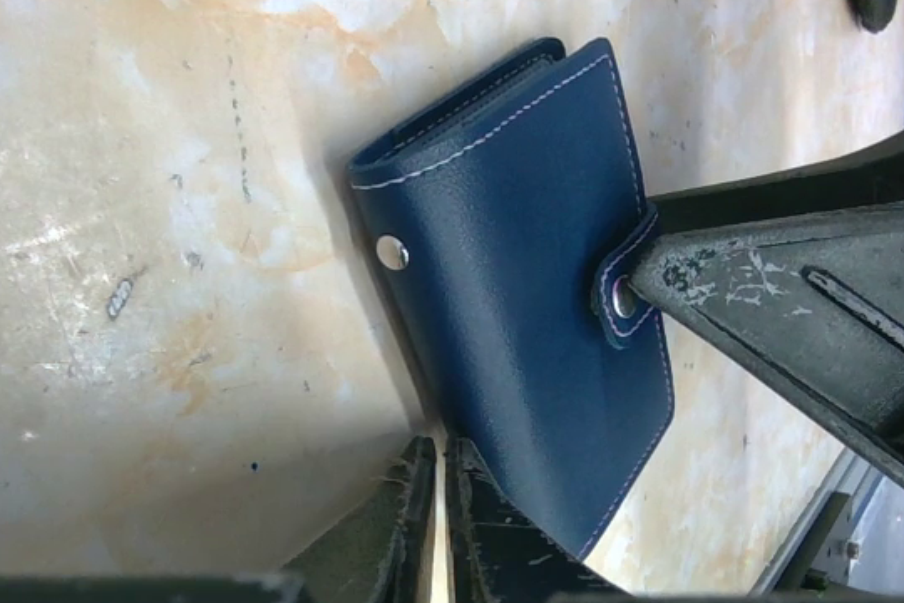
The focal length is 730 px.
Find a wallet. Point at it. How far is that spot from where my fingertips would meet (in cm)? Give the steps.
Where the fingertips would meet: pixel (435, 454), depth: about 14.9 cm
Wallet: pixel (499, 191), depth: about 13.5 cm
Forward = object depth - fingertip depth = 13.5 - 14.9 = -1.4 cm
Right of the fingertips: about 1.2 cm
Down from the fingertips: about -5.1 cm
Straight-line distance = sqrt(forward^2 + right^2 + down^2) = sqrt((-1.4)^2 + 1.2^2 + (-5.1)^2) = 5.4 cm
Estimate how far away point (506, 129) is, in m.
0.134
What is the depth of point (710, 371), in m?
0.272
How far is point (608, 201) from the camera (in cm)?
16.4
